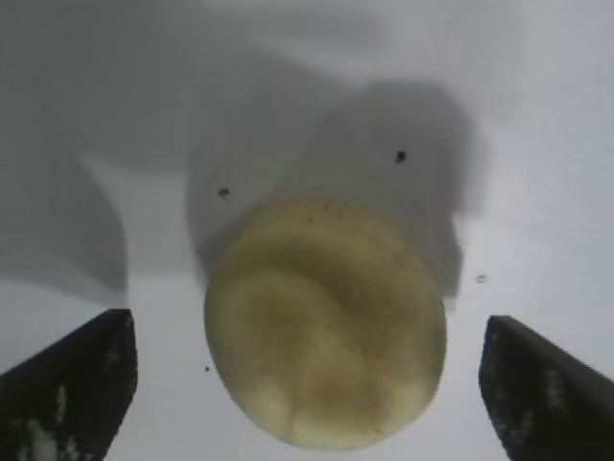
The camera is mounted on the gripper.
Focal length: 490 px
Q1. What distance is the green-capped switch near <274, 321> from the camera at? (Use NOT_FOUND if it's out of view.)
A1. NOT_FOUND

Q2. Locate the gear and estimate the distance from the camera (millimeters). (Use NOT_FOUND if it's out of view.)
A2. NOT_FOUND

